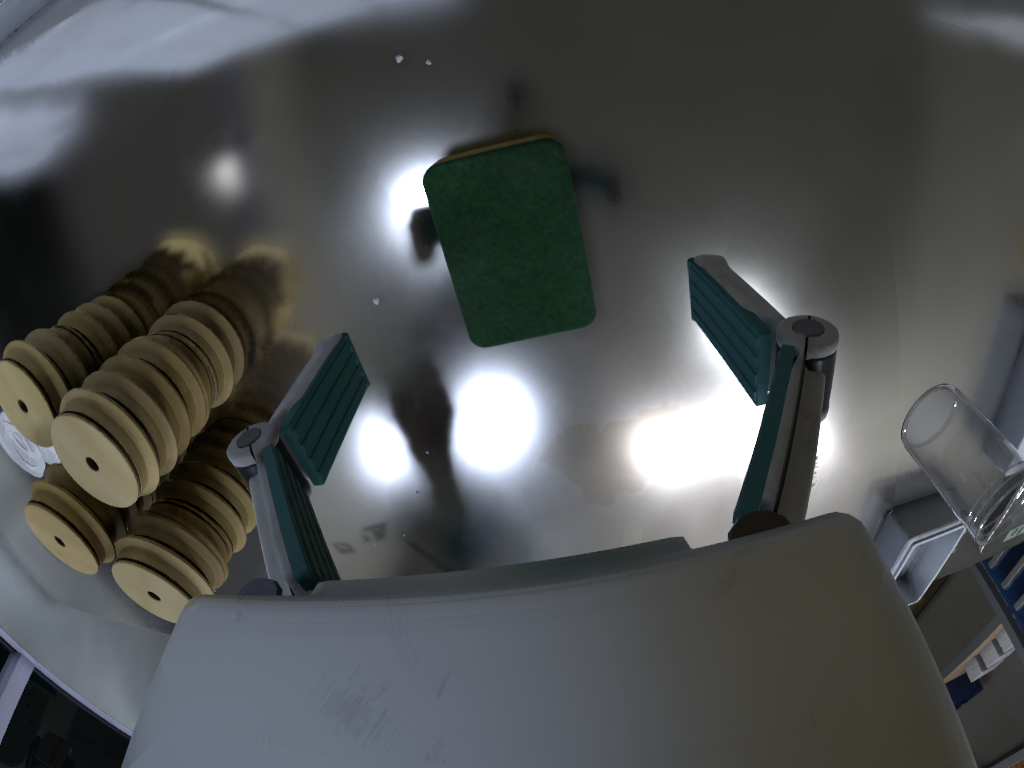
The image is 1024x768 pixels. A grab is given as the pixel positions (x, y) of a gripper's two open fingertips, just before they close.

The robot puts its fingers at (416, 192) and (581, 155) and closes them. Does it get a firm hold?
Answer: Yes

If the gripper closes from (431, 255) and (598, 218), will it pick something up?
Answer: Yes

